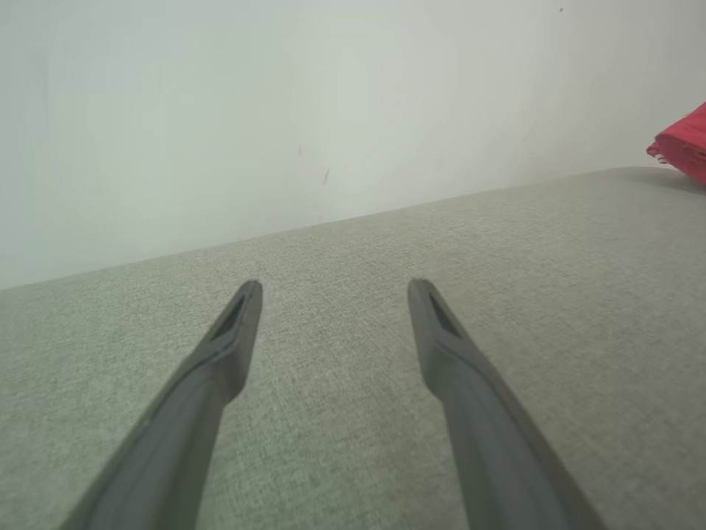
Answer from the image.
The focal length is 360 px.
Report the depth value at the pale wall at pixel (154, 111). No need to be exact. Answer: About 36 centimeters
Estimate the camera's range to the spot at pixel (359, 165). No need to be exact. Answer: About 50 centimeters
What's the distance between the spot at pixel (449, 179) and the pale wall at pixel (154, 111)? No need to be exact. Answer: About 42 centimeters
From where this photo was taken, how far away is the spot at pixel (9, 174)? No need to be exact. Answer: About 32 centimeters
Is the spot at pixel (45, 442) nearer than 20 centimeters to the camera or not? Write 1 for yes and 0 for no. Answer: 1
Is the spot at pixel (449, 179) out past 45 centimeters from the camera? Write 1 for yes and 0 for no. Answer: 1
